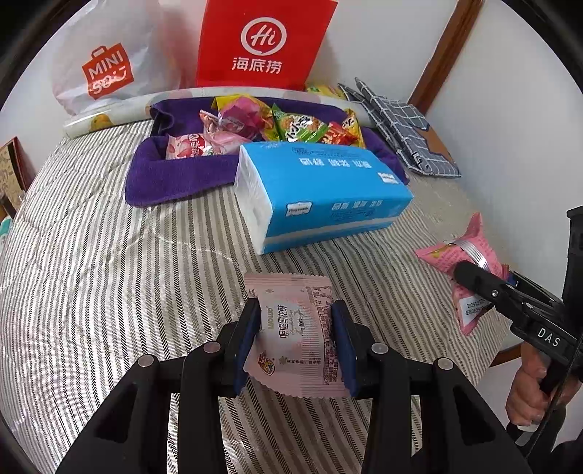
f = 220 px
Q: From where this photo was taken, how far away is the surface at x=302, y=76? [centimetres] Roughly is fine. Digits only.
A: 37
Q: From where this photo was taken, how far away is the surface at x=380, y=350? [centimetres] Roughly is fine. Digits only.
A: 8
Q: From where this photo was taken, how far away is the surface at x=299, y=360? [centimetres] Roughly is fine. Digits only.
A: 9
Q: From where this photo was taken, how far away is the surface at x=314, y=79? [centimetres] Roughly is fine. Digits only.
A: 48
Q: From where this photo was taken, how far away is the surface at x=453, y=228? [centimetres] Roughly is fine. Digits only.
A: 31
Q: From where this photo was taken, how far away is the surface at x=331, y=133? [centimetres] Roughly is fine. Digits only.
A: 29
